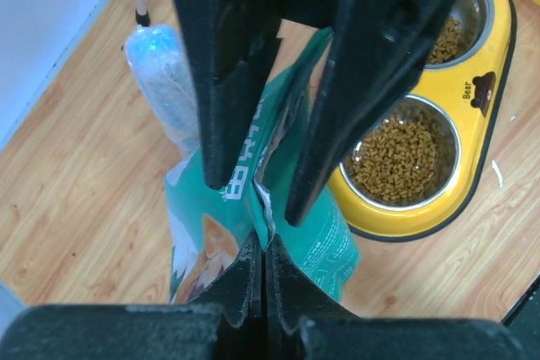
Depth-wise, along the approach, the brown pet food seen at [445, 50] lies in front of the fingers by 0.34 meters.
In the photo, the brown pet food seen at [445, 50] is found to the right of the gripper.
